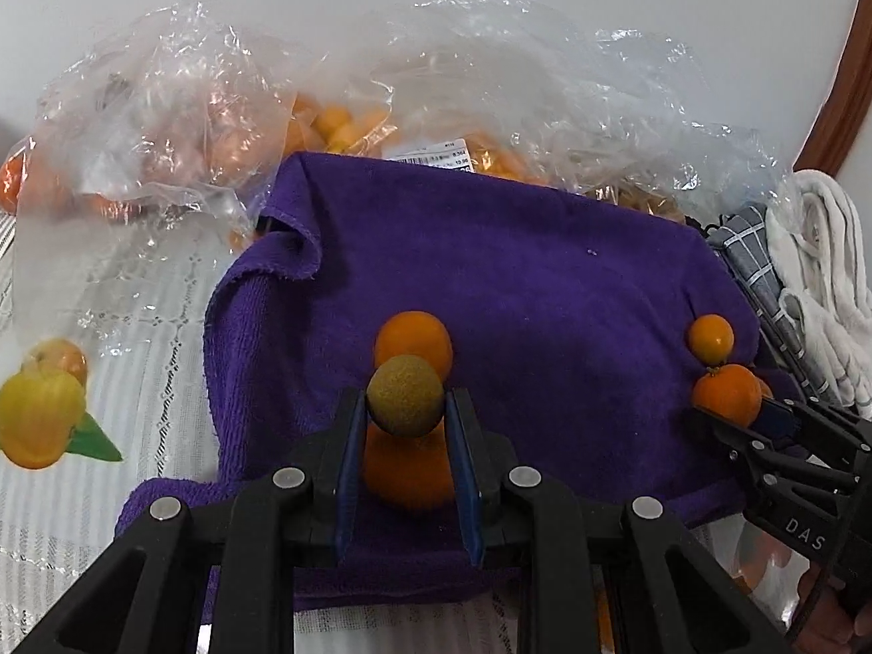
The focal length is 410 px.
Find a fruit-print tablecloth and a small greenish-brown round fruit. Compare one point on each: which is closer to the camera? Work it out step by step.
Fruit-print tablecloth: pixel (78, 365), depth ≈ 14.1 cm
Small greenish-brown round fruit: pixel (404, 397), depth ≈ 11.4 cm
Compare the depths: 11.4 < 14.1
Answer: small greenish-brown round fruit
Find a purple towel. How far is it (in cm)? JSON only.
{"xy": [544, 285], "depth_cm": 23.6}
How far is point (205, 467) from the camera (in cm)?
13.2
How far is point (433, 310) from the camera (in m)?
0.203
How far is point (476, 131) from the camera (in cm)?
26.2
